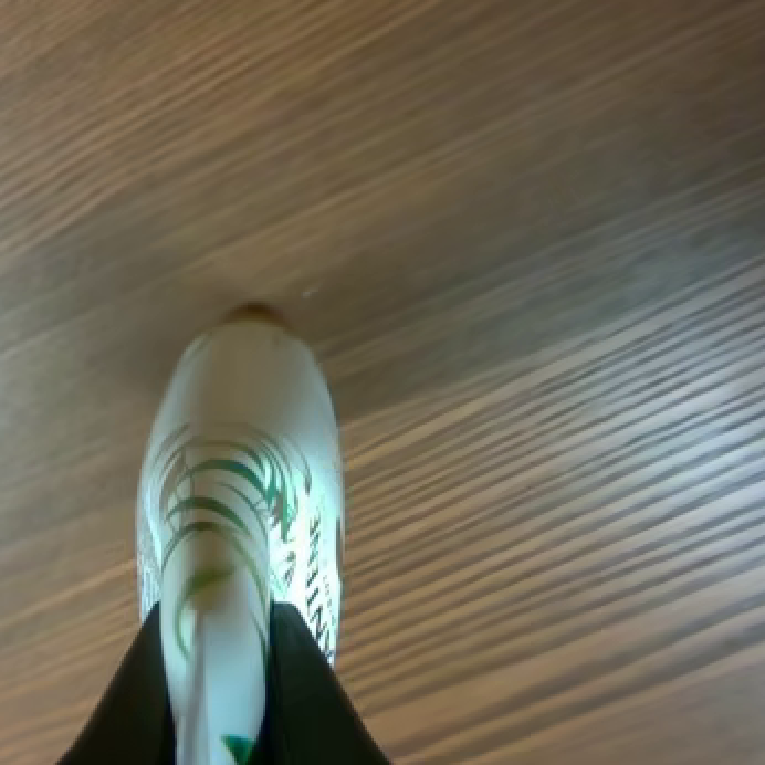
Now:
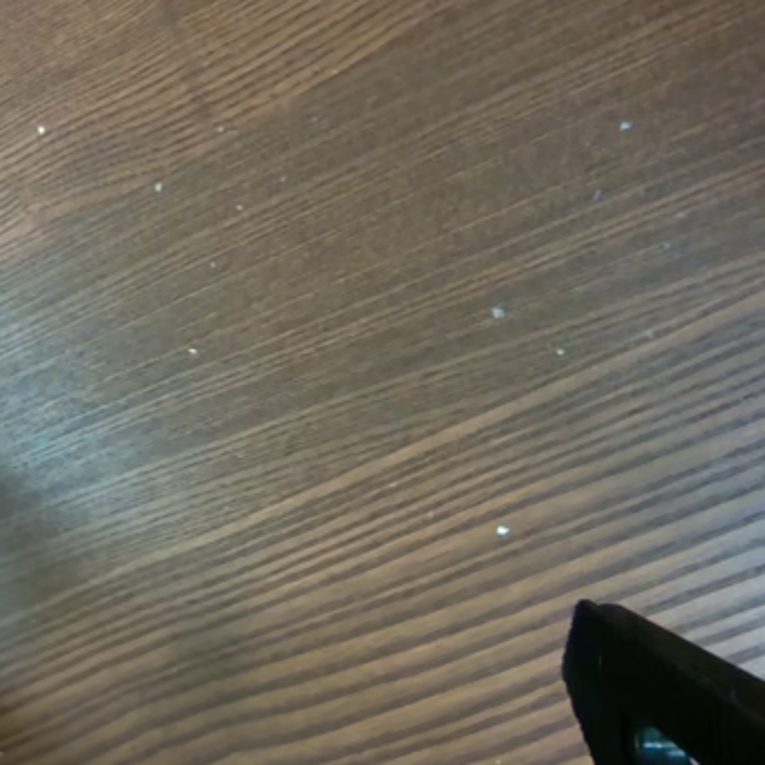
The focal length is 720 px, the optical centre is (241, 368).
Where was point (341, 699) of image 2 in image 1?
hidden
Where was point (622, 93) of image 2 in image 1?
[308, 263]
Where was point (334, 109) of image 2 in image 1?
[56, 269]
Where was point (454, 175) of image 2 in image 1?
[168, 333]
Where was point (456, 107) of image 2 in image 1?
[166, 271]
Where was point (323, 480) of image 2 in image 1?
[86, 580]
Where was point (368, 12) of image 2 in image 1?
[76, 174]
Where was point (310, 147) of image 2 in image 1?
[38, 305]
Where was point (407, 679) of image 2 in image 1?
hidden
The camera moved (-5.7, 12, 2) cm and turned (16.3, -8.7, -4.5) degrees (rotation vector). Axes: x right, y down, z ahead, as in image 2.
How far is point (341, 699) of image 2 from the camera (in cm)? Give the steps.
Same point in image 1: hidden, so can't triangulate
Depth ≈ 23.2 cm
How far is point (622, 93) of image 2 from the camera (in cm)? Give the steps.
Same point in image 1: (308, 263)
Lens distortion: small
With the camera's turn undone = (308, 263) rotated by (-16.3, 8.7, 4.5) degrees = (422, 480)
Shift in y = 480 - 93 = 387 px
Pixels from centre = 480 - 368 = 112 px
Depth = (focal length × move down - pixels from centre × move ahead) / shift = (720 × 12 - 112 × 2) / 387 = (8640 - 224) / 387 = 8416 / 387 = 21.7 cm
